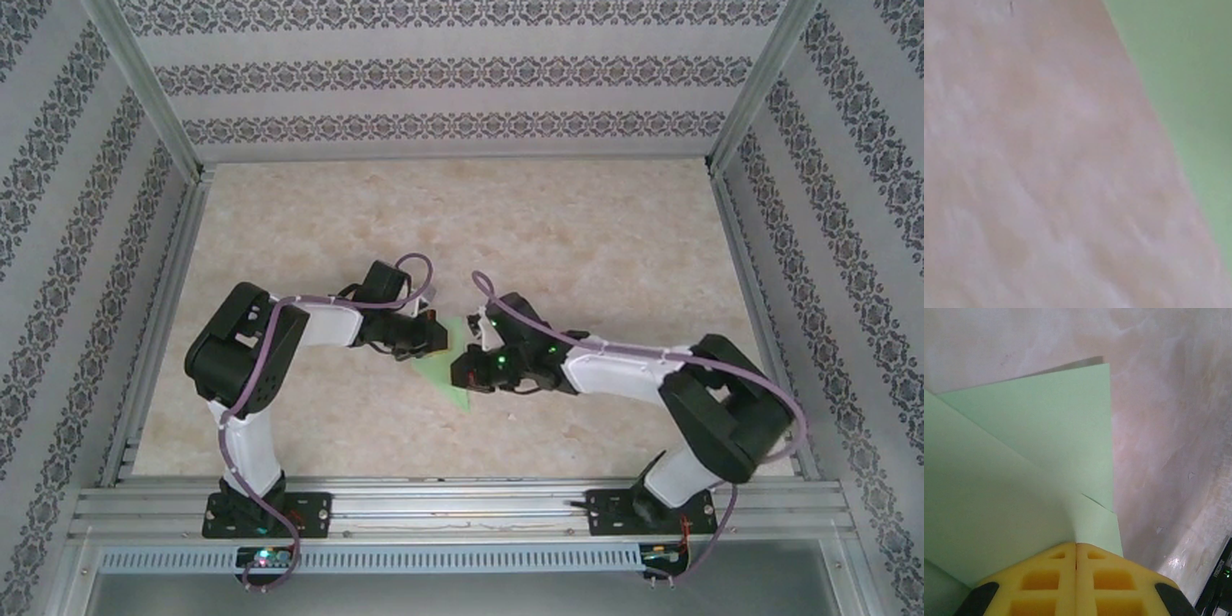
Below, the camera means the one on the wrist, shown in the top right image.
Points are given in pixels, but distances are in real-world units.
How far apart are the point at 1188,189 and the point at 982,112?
81 millimetres

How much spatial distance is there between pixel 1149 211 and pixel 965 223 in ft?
0.29

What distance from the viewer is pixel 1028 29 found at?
172mm

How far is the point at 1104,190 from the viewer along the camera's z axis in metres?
0.16

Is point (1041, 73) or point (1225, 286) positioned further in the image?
point (1041, 73)

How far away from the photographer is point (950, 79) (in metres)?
0.21

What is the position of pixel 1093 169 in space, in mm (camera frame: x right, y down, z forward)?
(4, 4, 164)

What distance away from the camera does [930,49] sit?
21.3 cm

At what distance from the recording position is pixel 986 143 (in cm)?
19.9

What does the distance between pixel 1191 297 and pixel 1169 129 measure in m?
0.04

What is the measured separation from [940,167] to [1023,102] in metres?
0.06

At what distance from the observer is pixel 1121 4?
145 mm

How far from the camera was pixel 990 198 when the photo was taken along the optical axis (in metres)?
0.20

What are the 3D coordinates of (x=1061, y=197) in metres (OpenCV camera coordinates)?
(-0.005, 0.012, 0.175)

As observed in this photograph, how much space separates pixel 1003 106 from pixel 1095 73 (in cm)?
4.2

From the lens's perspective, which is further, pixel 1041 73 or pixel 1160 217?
pixel 1041 73

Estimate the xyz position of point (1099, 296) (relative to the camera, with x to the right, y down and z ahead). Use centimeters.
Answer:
(0.6, 3.9, 17.1)

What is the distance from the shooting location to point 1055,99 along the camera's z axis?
0.17 m

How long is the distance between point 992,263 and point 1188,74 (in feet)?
0.35

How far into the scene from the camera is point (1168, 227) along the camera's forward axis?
5.82 inches
